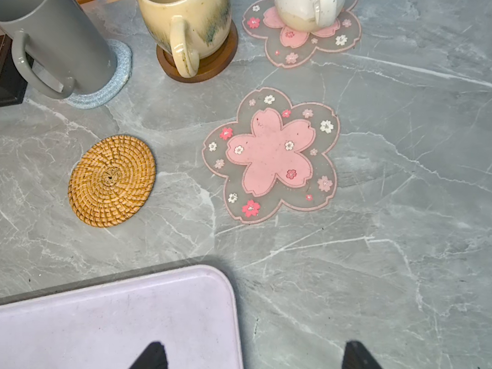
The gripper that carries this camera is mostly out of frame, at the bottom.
Tell me the gap between the fingertips and the rattan coaster at (113, 175). Reply in plain English.
=> Approximately 319 millimeters.
To grab the grey cup at (73, 53), do I steer left or right? Reply in plain English.
=> For the grey cup at (73, 53), it's left.
What's the forward offset of the pink flower coaster at (268, 150) from the fingertips along the tool axis? Reply in plain English.
=> Around 259 millimeters to go.
In this wrist-cam shot, should you move up or down to point straight at the grey cup at (73, 53)? Reply in plain English.
=> Move the hand up.
Say whether the pink flower coaster at (268, 150) is left of the gripper.
=> nope
